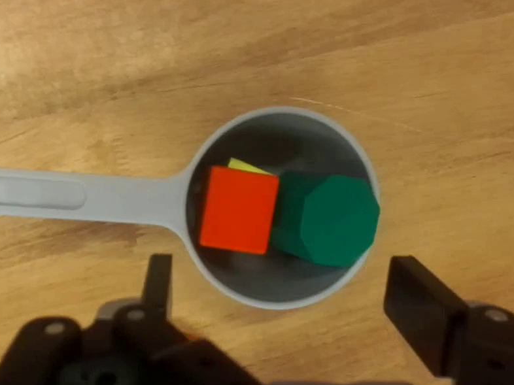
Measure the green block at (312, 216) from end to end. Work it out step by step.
Physical size ~ 4.1 cm
Opposite edges: (275, 211), (376, 227)
Size in pixels = sqrt((376 - 275)**2 + (227 - 211)**2) = 102 px
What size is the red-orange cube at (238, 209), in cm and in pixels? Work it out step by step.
Physical size ~ 3.3 cm
Opposite edges: (231, 249), (245, 171)
Size in pixels = sqrt((245 - 231)**2 + (249 - 171)**2) = 79 px
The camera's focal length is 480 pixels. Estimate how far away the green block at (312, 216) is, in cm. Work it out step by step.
Depth = focal length * physical size / size in pixels = 480 * 4.1 / 102 = 19.3 cm
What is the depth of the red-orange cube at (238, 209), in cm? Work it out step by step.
Depth = focal length * physical size / size in pixels = 480 * 3.3 / 79 = 20.1 cm
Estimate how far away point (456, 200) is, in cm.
27.5
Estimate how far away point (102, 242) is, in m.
0.255
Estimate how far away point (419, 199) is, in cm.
27.2
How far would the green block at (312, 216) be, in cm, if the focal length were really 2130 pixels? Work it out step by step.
Depth = focal length * physical size / size in pixels = 2130 * 4.1 / 102 = 85.6 cm
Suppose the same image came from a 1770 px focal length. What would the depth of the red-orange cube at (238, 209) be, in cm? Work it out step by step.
Depth = focal length * physical size / size in pixels = 1770 * 3.3 / 79 = 73.9 cm
